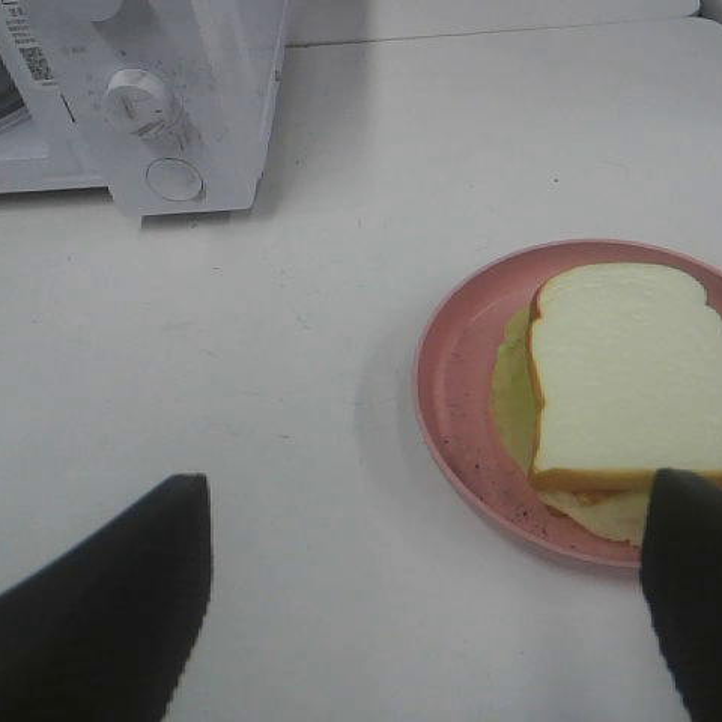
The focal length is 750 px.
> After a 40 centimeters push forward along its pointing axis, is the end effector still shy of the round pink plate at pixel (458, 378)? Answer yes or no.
No.
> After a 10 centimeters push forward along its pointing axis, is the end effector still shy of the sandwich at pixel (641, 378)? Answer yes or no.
Yes.
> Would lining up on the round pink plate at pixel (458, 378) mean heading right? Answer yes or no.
Yes.
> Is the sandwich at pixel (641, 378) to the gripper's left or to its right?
Right.
